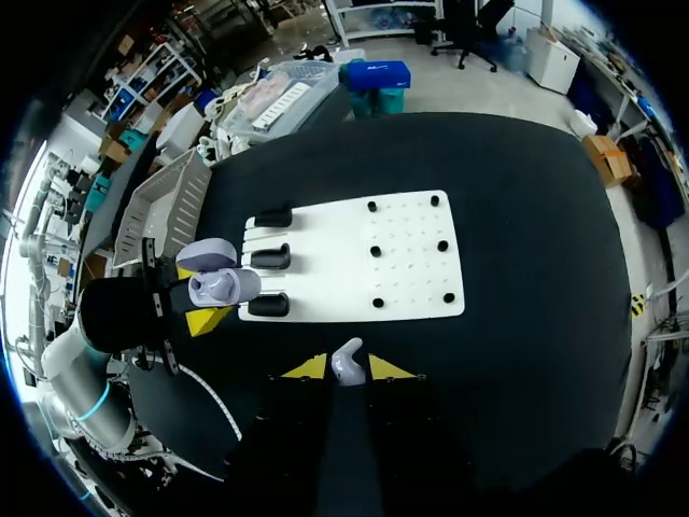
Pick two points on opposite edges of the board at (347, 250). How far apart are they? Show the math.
Physical size ≈ 15.7 cm
Opposite edges: (343, 200), (353, 321)
Size in pixels = √((353 - 343)² + (321 - 200)²) = 121 px
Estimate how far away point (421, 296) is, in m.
0.247
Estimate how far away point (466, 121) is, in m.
0.291
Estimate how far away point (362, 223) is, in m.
0.283
